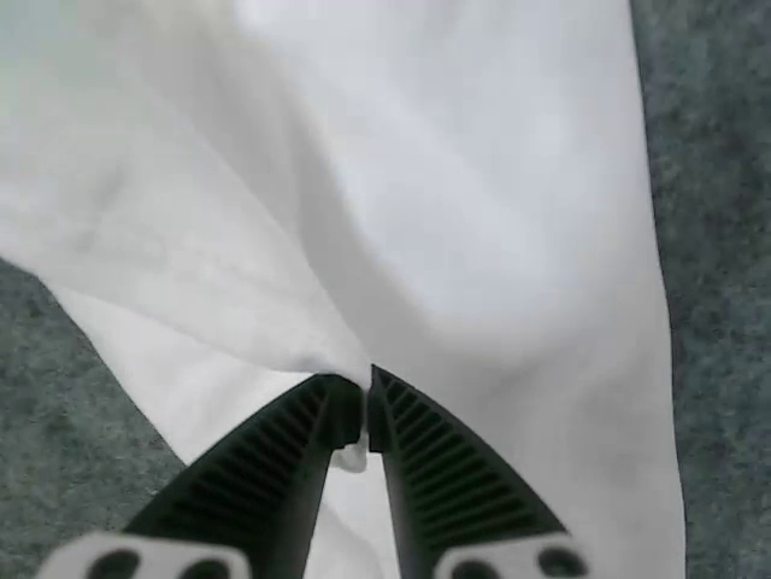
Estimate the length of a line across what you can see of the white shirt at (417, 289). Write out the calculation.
Actual span ≈ 15.5 cm
Edge pixels: (52, 289), (661, 289)
Span in the image = 661 − 52 = 609 px
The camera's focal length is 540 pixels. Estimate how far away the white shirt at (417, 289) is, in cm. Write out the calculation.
Depth = focal length × actual span / span in the image = 540 × 15.5 / 609 = 13.7 cm
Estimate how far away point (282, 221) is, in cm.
12.9
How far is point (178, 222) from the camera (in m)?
0.128
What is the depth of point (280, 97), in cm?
11.8
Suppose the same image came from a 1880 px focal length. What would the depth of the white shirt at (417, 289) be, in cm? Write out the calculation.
Depth = focal length × actual span / span in the image = 1880 × 15.5 / 609 = 47.8 cm
